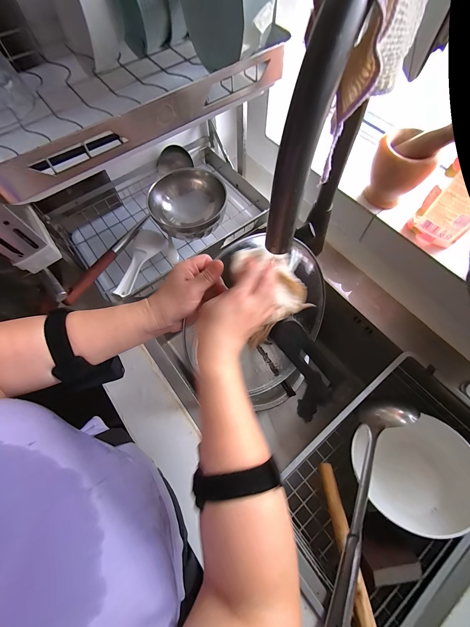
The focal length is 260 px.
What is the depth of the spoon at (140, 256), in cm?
51.4
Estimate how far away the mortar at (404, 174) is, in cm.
48.7
